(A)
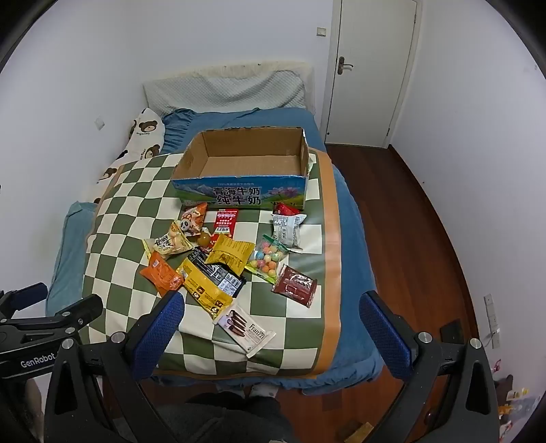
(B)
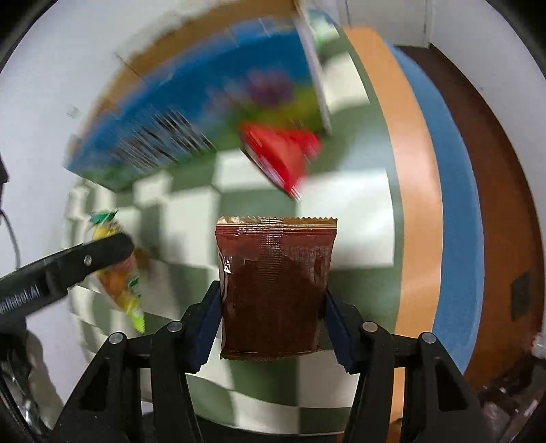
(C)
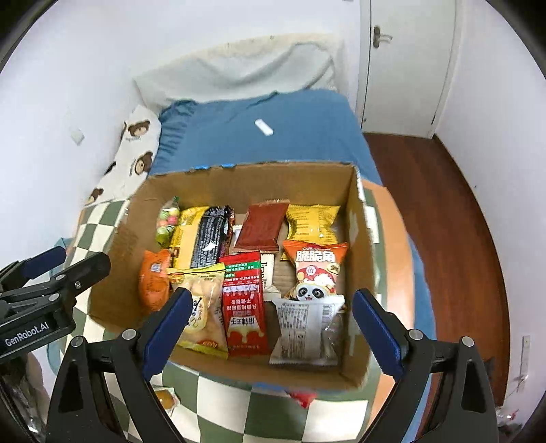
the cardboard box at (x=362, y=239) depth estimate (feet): 0.7
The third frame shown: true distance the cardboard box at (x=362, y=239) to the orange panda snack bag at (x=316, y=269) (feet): 0.2
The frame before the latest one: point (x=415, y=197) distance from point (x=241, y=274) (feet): 0.5
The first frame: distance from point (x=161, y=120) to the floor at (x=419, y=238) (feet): 7.9
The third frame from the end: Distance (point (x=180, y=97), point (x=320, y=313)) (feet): 6.5
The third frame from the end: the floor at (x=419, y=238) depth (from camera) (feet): 4.7
